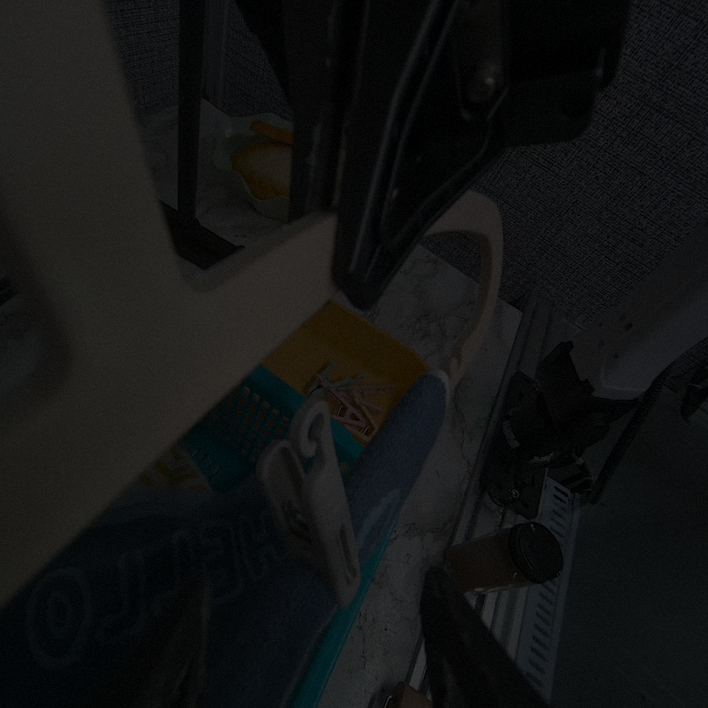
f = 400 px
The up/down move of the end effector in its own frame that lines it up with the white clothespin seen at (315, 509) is 15 mm up.
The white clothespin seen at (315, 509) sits 96 mm from the camera.
